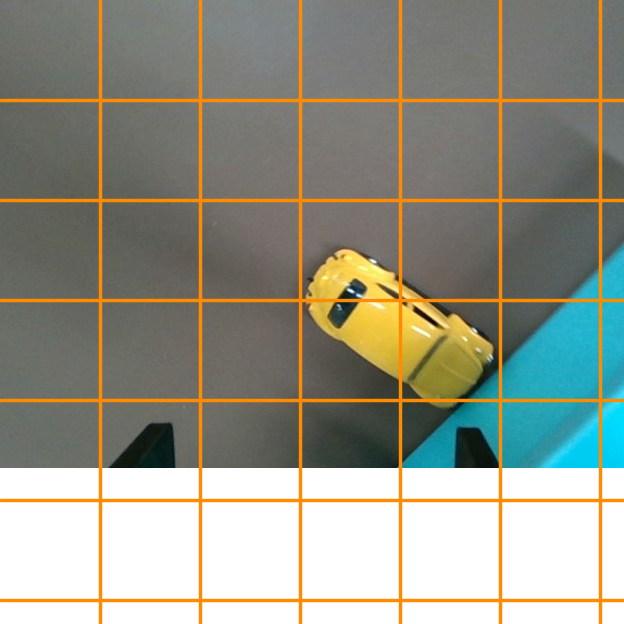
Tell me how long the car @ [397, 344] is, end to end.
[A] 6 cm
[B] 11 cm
[B]

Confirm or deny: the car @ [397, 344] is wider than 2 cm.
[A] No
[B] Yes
[B]

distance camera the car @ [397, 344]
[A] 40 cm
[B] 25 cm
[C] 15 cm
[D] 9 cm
[B]

